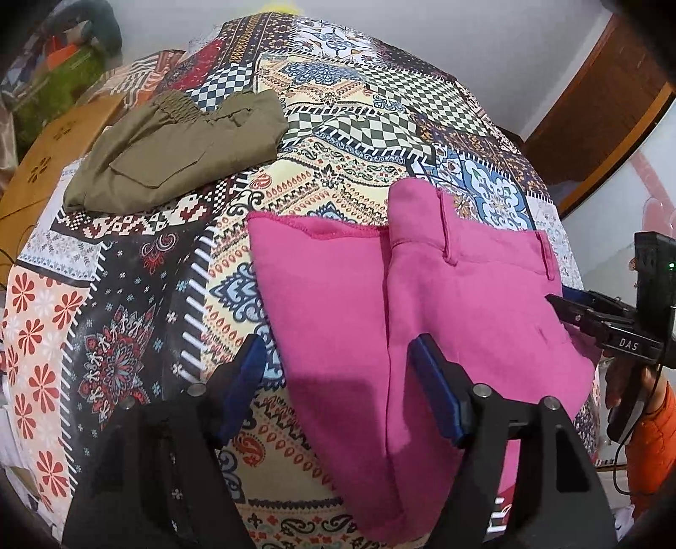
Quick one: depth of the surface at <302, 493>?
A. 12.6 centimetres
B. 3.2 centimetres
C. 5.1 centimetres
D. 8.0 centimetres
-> D. 8.0 centimetres
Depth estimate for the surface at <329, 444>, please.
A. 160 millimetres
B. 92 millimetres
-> B. 92 millimetres
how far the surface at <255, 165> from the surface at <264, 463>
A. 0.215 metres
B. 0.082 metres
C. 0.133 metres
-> A. 0.215 metres
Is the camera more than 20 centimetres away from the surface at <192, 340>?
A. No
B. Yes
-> A. No
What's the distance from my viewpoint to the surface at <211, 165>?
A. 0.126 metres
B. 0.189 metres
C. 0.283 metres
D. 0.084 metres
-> B. 0.189 metres
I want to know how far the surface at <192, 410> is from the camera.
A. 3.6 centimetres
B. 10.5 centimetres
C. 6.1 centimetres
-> C. 6.1 centimetres
